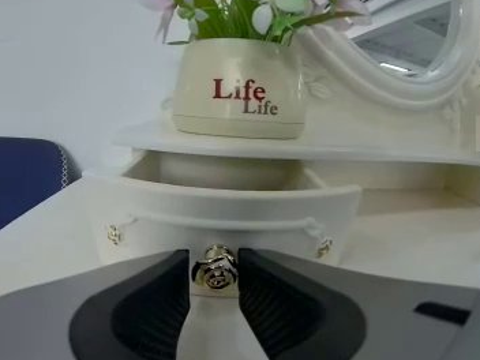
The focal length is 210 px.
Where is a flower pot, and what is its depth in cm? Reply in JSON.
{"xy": [242, 89], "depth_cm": 14.6}
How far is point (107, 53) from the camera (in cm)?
28.6
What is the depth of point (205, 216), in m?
0.10
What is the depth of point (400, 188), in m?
0.28
